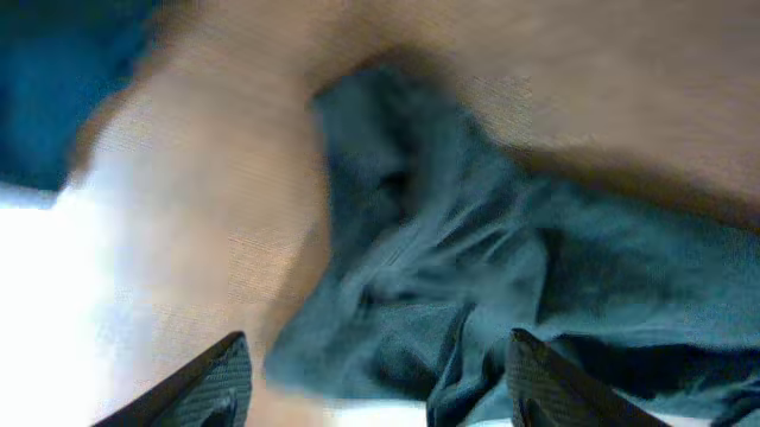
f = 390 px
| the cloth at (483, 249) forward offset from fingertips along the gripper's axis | 8.8 cm |
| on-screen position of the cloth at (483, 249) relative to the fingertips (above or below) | above |
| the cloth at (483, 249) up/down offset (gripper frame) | down by 2.4 cm |
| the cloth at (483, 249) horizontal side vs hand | right |
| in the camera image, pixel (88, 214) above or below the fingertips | above |
